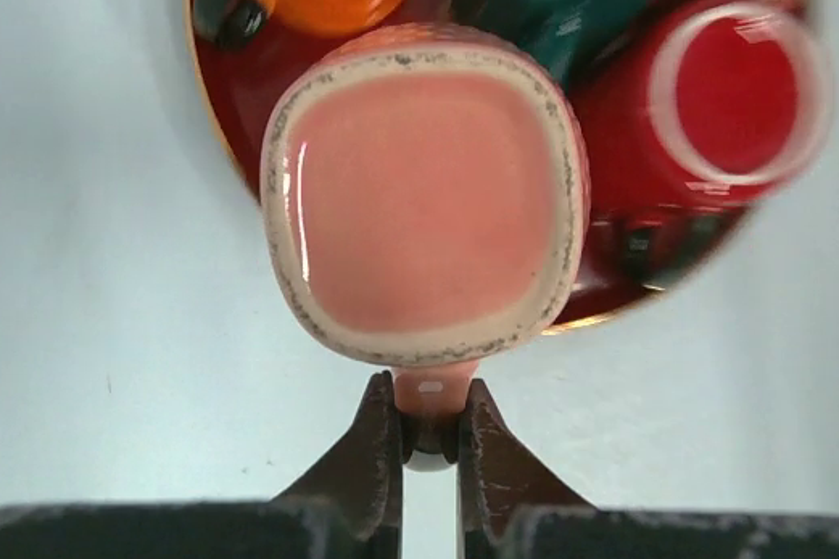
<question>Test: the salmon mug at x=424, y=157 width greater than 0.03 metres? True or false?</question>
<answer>true</answer>
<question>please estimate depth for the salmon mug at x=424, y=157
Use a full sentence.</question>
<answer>Along the camera's viewing axis, the salmon mug at x=424, y=157 is 0.095 metres out.</answer>
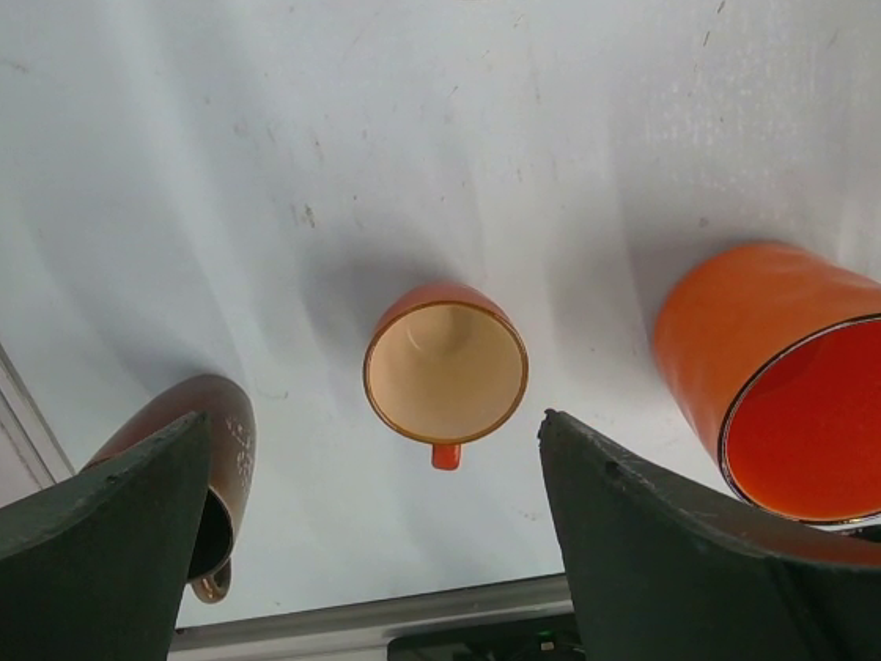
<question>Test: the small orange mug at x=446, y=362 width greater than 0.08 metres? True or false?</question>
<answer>false</answer>
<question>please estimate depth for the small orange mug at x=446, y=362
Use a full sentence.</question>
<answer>Along the camera's viewing axis, the small orange mug at x=446, y=362 is 0.285 metres out.</answer>
